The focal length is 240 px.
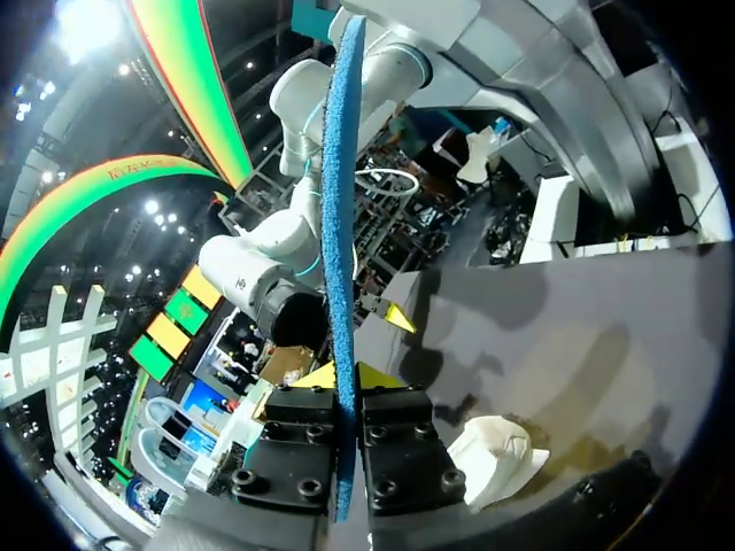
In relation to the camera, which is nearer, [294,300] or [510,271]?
[294,300]

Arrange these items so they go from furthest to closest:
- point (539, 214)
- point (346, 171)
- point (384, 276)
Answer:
point (384, 276)
point (539, 214)
point (346, 171)

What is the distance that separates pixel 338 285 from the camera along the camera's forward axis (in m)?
0.072

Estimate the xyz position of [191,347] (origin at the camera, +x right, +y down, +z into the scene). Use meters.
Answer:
(-4.677, 2.030, 5.397)

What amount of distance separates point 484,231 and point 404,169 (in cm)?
129.1

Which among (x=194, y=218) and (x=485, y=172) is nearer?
(x=485, y=172)

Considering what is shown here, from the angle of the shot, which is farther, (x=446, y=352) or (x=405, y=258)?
(x=405, y=258)

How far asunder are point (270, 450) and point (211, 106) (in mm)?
5502

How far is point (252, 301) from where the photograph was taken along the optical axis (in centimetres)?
31.0

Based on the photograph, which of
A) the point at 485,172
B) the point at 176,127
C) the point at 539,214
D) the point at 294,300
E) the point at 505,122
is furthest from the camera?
the point at 176,127

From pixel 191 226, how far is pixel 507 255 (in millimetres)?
6996

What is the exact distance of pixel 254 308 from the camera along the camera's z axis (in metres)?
0.314

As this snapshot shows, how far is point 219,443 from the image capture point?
3.639m

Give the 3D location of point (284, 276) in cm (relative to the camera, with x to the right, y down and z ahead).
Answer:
(-10.9, 0.2, 34.4)

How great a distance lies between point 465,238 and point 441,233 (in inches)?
23.70

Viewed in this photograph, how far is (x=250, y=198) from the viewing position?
2165 mm

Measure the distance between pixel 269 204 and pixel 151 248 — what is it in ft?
16.321

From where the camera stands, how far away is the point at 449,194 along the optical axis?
2.922 m

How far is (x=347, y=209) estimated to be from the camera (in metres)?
0.066

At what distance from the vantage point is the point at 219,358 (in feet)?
18.128

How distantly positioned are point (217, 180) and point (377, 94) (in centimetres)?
622.3

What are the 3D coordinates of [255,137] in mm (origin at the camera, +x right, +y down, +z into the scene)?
(-2742, -3648, 5295)

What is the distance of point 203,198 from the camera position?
5.115 metres
